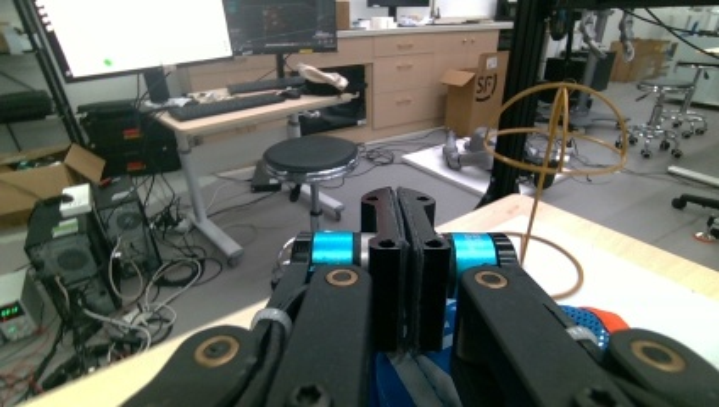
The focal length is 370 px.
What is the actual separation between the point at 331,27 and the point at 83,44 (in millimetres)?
1023

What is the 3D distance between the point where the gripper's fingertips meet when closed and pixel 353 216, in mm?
1825

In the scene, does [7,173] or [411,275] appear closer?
[411,275]

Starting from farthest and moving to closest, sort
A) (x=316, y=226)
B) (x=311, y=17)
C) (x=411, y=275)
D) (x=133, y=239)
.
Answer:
(x=311, y=17), (x=133, y=239), (x=316, y=226), (x=411, y=275)

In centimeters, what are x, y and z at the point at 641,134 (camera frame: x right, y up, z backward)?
(212.2, 51.6, -274.4)

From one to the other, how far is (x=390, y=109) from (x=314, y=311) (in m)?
3.038

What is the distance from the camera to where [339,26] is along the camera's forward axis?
2562 millimetres

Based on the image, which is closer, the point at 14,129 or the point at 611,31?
the point at 14,129

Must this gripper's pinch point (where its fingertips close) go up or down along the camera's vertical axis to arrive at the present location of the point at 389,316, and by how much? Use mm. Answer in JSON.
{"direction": "down", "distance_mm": 19}

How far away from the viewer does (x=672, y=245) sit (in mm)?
1642

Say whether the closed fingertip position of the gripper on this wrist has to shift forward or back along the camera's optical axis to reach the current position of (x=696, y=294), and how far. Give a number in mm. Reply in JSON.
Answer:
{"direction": "forward", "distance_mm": 361}

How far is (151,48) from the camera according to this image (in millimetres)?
1373

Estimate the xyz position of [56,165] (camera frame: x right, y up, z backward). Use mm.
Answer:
(-1581, 199, -1906)

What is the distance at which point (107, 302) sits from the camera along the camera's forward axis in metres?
1.325

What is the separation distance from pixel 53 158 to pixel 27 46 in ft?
2.181

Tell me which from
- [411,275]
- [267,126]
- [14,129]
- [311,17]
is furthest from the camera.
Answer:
[14,129]

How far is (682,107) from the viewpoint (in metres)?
3.022

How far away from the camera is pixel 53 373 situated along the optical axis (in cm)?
111.1

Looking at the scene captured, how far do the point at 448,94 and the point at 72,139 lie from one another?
8.830ft

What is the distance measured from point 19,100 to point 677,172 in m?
3.992

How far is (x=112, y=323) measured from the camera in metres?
1.266

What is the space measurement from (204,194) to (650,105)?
4015mm

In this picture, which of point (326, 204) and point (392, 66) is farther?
point (392, 66)

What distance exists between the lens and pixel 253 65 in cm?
230.6

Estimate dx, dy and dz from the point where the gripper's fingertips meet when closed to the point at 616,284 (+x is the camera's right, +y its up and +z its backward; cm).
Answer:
(33.7, -10.2, -38.0)

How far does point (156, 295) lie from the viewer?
1.427 m

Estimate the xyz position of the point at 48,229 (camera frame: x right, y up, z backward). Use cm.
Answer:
(-103.7, -8.8, -121.6)
